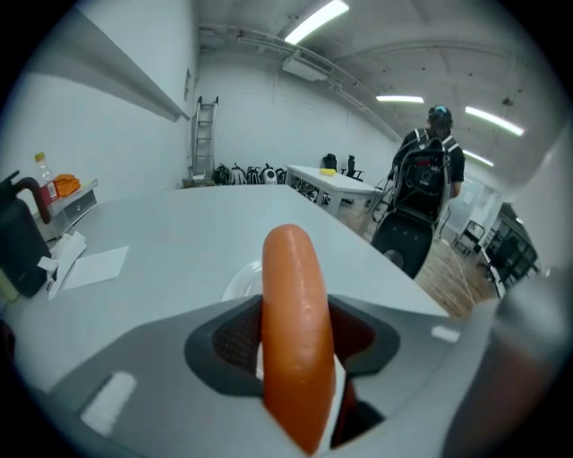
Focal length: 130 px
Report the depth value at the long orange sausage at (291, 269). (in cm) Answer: 8.3 centimeters, roughly.
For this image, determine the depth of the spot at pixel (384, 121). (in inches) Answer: I'd estimate 129.5 inches.
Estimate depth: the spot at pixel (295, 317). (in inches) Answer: The camera is 2.6 inches from the spot at pixel (295, 317).
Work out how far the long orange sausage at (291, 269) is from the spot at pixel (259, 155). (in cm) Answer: About 337.5 centimeters apart.
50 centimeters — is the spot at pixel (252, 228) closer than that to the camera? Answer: Yes
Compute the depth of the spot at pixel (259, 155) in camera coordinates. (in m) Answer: Looks like 2.883 meters.
